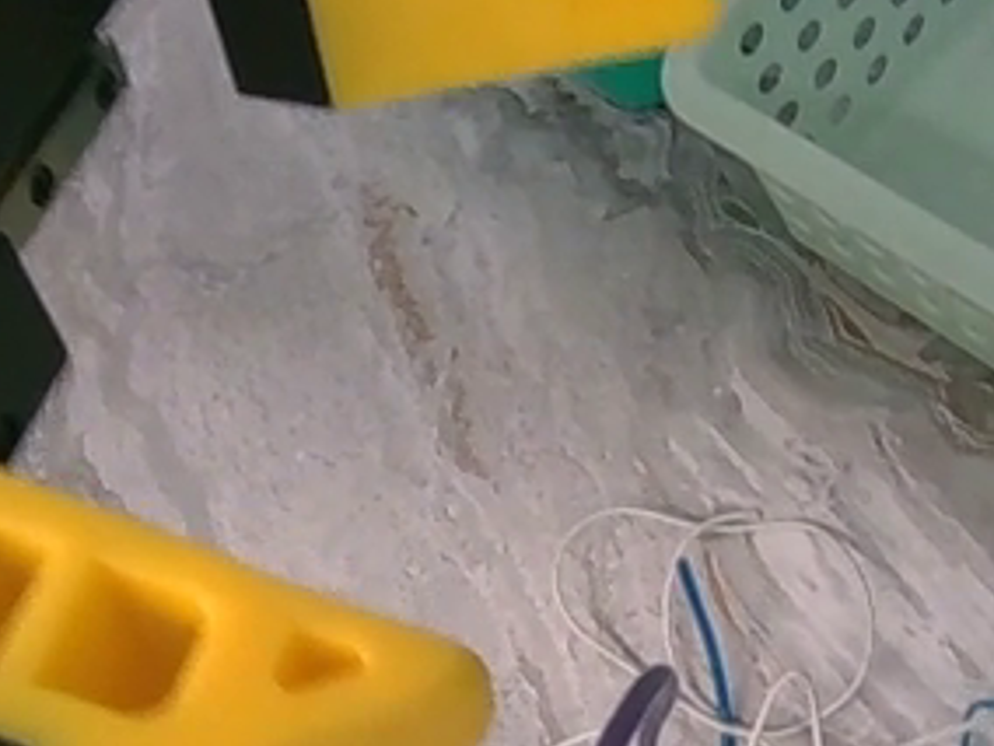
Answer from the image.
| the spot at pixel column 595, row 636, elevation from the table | 0 cm |
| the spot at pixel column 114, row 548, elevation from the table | 26 cm |
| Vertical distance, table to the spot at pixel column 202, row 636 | 25 cm |
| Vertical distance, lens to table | 34 cm |
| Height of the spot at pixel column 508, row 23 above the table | 21 cm |
